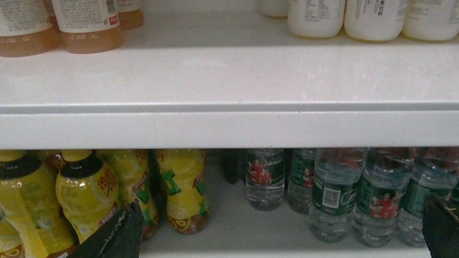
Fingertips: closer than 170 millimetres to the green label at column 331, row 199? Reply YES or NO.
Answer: NO
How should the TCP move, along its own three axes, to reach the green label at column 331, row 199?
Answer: right by 106 millimetres, down by 237 millimetres, forward by 286 millimetres
